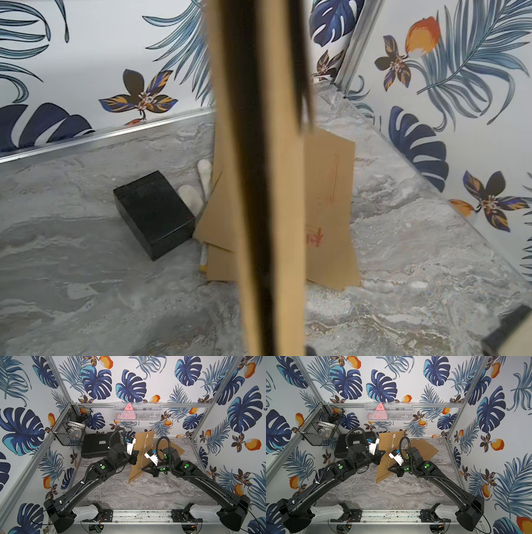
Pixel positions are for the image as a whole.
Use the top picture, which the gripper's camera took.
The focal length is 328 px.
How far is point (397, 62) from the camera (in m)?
0.77
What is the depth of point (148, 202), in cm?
46.2
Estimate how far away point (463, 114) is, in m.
0.69
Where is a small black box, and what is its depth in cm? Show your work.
Position in the image: (153, 212)
Opposite edges: (134, 181), (178, 245)
Span in pixels = √((178 − 134)² + (245 − 181)²) = 78 px
True span ≈ 11.1 cm
Depth = focal length × true span ÷ span in pixels = 328 × 11.1 ÷ 78 = 46.7 cm
